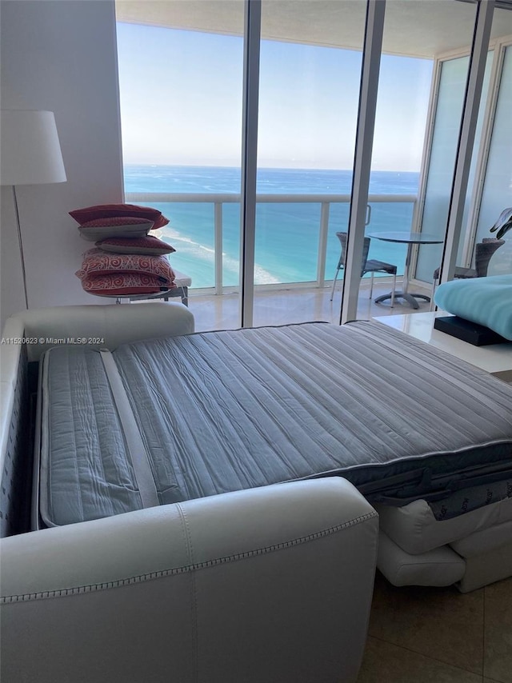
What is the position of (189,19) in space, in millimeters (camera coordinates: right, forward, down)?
(-390, 3010, -1880)

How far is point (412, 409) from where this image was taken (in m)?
1.64

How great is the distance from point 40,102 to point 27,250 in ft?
2.46

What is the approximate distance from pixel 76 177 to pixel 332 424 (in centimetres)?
205

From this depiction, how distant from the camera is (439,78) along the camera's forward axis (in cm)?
376

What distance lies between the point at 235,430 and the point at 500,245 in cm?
328

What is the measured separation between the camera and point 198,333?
232cm

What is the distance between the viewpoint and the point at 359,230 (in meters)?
3.66

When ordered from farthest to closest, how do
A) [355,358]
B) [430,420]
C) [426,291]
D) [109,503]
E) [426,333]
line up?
[426,291] → [426,333] → [355,358] → [430,420] → [109,503]

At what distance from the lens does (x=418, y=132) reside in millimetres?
3781

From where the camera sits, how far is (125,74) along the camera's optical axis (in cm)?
292

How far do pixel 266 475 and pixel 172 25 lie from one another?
9.16 feet

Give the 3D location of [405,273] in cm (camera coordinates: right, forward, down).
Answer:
(126, 436, -57)

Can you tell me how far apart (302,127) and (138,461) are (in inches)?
106

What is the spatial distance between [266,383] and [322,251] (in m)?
2.24

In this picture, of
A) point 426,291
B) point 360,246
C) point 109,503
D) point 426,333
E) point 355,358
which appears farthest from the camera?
point 426,291

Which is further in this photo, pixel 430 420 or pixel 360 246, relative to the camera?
pixel 360 246

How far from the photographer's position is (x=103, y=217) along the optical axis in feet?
8.32

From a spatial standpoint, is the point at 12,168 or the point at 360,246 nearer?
the point at 12,168

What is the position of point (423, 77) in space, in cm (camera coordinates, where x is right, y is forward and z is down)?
(119, 366, -188)

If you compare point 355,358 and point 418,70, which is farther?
point 418,70

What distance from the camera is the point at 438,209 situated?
4168 mm

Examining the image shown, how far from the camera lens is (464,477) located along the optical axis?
1.45m
